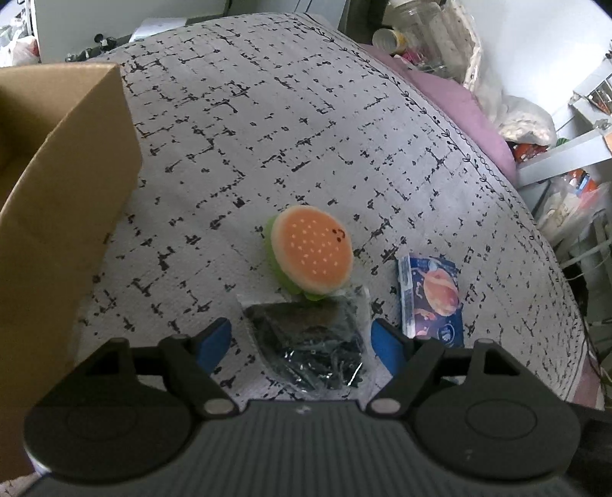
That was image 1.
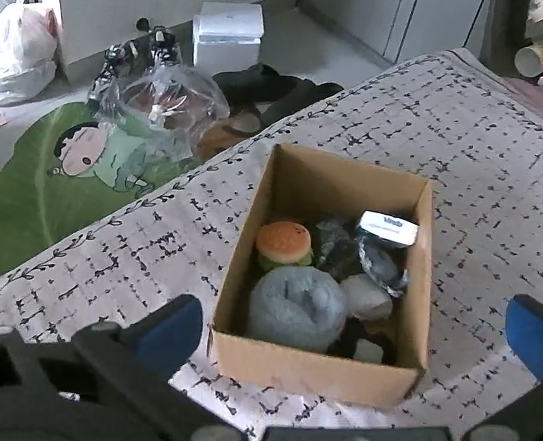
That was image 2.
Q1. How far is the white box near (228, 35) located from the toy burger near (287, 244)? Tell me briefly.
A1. About 1065 mm, straight-line.

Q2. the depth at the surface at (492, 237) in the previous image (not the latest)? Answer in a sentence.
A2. That's 266 mm.

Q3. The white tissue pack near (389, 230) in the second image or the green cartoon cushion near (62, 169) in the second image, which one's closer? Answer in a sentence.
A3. The white tissue pack is nearer.

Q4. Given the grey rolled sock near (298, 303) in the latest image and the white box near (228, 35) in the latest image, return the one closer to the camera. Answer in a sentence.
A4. Pretty sure it's the grey rolled sock.

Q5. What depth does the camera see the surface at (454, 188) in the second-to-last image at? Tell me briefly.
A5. 279 mm from the camera.

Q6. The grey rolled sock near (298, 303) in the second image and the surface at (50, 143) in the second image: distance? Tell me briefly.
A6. About 1035 mm, straight-line.

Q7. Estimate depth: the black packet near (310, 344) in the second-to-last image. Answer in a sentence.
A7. It's about 135 mm away.

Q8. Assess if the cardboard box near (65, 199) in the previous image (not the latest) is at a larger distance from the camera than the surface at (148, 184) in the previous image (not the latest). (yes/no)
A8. No.

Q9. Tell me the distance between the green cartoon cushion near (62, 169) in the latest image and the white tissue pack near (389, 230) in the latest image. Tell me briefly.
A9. Close to 955 mm.

